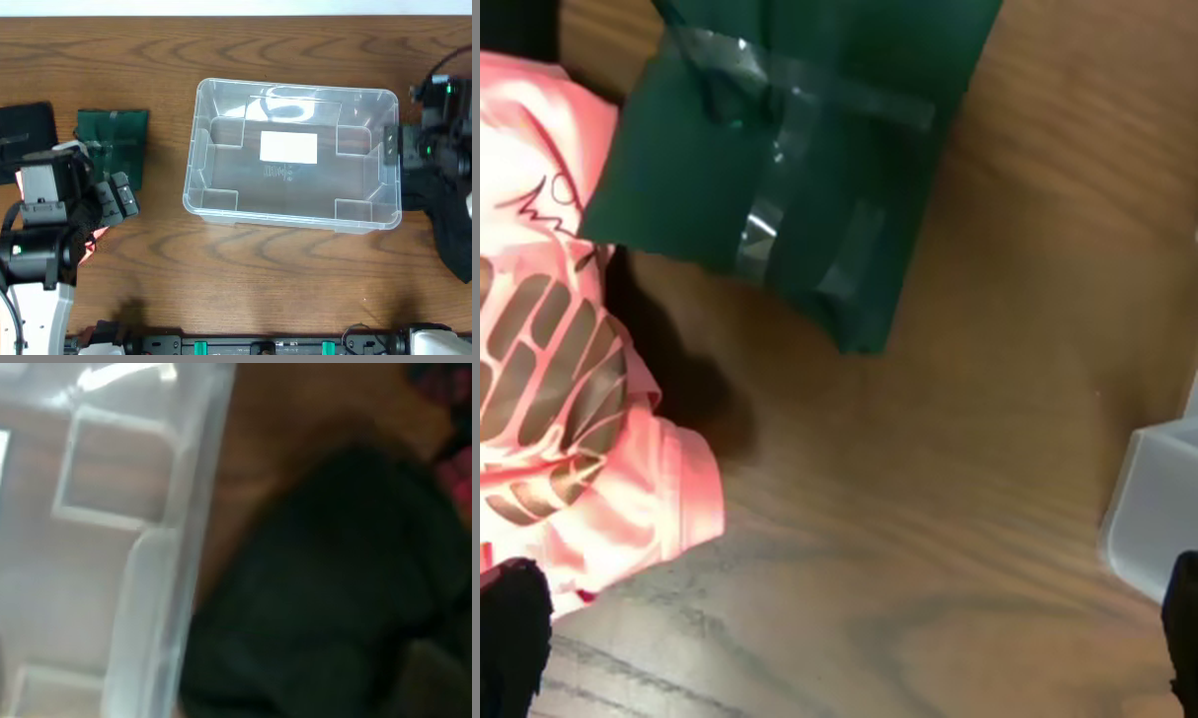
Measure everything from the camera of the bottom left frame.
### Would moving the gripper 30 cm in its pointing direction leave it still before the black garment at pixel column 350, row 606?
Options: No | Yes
No

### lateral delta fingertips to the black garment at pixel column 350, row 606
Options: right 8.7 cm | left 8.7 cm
right 8.7 cm

